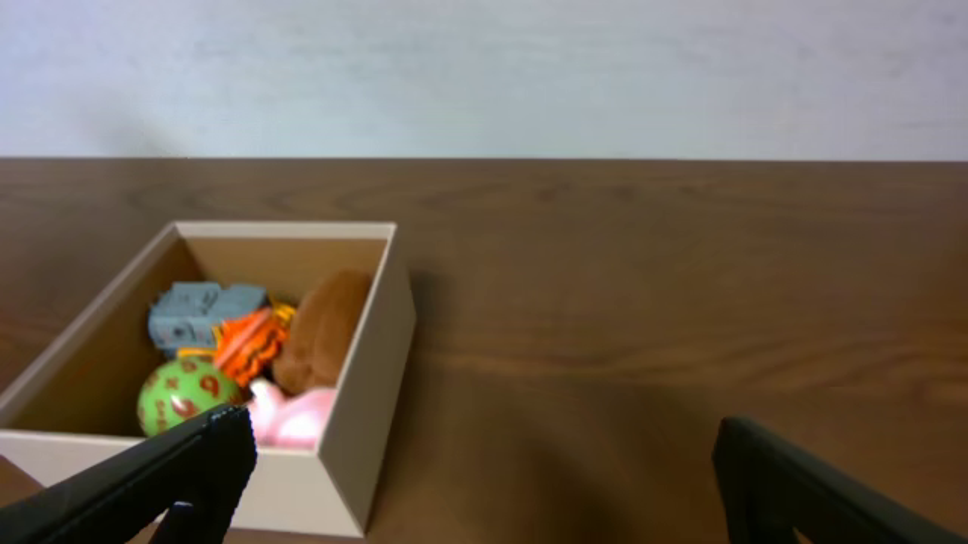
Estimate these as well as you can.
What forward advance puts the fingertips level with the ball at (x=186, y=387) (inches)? 7.3 inches from the fingertips.
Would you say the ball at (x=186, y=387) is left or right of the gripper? Left for the ball at (x=186, y=387).
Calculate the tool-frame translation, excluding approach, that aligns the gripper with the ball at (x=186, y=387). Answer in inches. Shift 7.6 inches left and 5.2 inches down.
